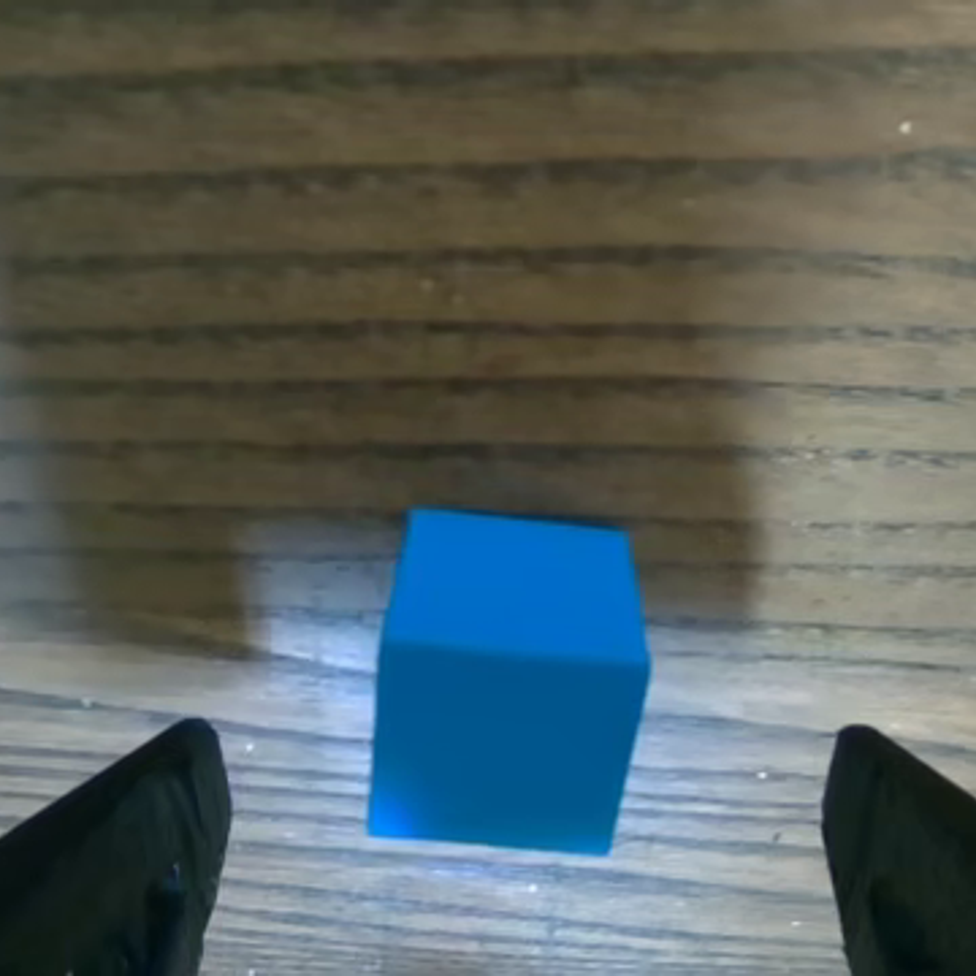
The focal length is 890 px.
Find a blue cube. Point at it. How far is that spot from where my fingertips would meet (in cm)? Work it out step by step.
Where the fingertips would meet: at (530, 770), depth ~ 9.9 cm
Blue cube: at (516, 662), depth ~ 8.6 cm
Ahead = object depth - fingertip depth = 8.6 - 9.9 = -1.3 cm
Right of the fingertips ~ -0.1 cm
Down from the fingertips ~ -1.4 cm
Total distance = sqrt(ahead**2 + right**2 + down**2) = sqrt((-1.3)**2 + (-0.1)**2 + (-1.4)**2) = 1.9 cm
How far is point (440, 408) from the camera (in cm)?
10.4
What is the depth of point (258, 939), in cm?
8.7
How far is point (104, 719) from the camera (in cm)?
12.1
